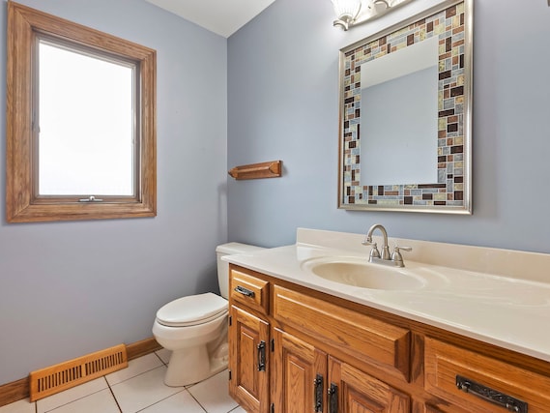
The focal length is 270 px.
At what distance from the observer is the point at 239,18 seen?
2.09m

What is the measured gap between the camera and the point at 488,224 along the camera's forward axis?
1051 mm

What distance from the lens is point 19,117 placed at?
4.87 feet

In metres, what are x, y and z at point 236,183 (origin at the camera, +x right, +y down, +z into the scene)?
(-0.32, -0.19, 2.27)

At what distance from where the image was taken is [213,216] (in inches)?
90.2

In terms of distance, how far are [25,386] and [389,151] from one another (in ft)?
7.57

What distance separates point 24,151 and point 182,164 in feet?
2.93

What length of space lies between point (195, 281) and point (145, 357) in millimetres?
590

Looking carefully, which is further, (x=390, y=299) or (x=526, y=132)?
(x=526, y=132)

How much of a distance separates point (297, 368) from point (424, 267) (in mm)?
659

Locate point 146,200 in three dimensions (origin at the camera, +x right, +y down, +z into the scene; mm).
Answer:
(-914, -41, 1943)

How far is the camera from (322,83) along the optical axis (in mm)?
1607

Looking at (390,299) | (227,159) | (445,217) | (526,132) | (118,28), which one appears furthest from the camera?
(227,159)

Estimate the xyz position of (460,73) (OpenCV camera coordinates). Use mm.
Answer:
(752, -536, 1098)

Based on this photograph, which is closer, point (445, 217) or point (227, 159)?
point (445, 217)

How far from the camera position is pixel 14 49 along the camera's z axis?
57.4 inches

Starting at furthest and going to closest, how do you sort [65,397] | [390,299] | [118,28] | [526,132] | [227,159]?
1. [227,159]
2. [118,28]
3. [65,397]
4. [526,132]
5. [390,299]

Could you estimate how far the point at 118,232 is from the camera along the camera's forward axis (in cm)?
183

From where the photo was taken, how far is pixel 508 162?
999 millimetres

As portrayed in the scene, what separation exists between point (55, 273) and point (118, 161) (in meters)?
0.80

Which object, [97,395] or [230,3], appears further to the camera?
[230,3]

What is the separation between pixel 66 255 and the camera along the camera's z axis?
5.37 feet

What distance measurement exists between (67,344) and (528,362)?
7.00 ft
